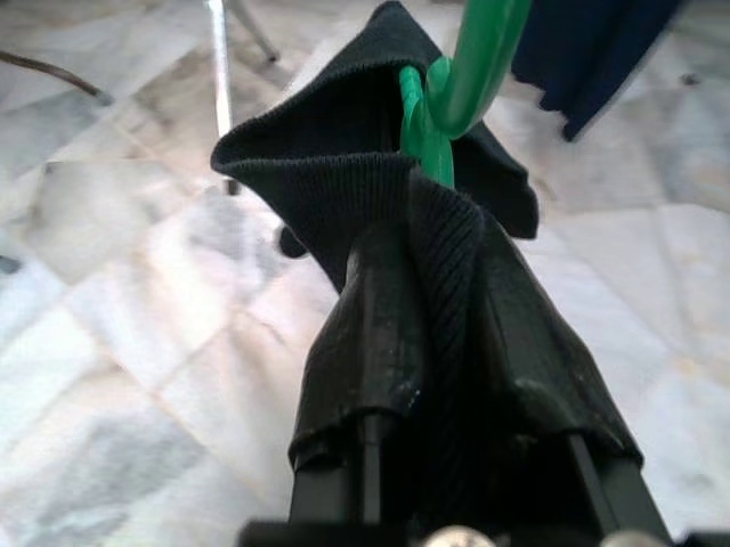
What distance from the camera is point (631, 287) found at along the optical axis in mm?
865

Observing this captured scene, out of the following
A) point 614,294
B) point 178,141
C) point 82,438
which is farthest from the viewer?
point 178,141

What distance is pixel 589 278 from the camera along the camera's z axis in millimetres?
870

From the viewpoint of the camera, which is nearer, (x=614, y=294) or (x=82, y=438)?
(x=82, y=438)

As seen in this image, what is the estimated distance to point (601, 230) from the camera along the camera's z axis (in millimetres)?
923

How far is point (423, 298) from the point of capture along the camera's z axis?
0.202 ft

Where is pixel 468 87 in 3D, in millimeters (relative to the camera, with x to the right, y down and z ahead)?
(15, -27, 67)

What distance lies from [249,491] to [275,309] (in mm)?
299

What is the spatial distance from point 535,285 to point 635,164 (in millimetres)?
1138

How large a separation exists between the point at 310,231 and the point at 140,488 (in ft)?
2.417

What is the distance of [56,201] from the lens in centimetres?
93.8

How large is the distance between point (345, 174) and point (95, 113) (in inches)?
47.83

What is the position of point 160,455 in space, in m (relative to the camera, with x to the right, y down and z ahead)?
(-0.318, 0.288, 0.705)

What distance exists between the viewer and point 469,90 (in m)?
0.067

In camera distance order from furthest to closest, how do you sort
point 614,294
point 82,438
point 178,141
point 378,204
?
point 178,141 > point 614,294 > point 82,438 > point 378,204

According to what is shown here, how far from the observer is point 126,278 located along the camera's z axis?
0.853 metres

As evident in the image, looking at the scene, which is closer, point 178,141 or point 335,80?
point 335,80

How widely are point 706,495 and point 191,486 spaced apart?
80.0 cm

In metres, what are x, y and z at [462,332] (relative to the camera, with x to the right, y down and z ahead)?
(0.012, 0.008, 0.059)

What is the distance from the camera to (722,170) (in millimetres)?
1008

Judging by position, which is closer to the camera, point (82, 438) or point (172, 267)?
point (82, 438)

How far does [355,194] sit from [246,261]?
807mm

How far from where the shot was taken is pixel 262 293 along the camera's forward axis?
2.768 ft
